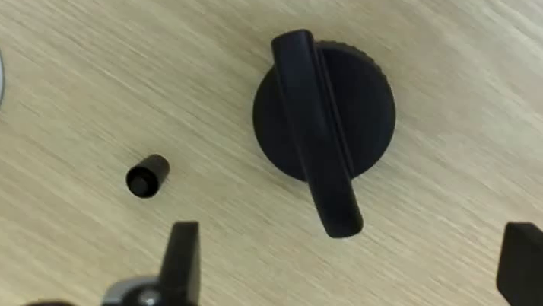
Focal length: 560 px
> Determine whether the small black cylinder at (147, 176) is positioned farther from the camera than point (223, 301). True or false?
False.
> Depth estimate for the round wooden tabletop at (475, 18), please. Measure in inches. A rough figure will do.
10 inches.
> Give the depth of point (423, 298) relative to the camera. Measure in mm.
313 millimeters.
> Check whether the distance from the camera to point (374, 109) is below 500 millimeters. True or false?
True.
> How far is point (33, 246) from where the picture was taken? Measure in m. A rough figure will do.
0.33 meters.
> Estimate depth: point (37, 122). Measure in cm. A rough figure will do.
31 centimeters.
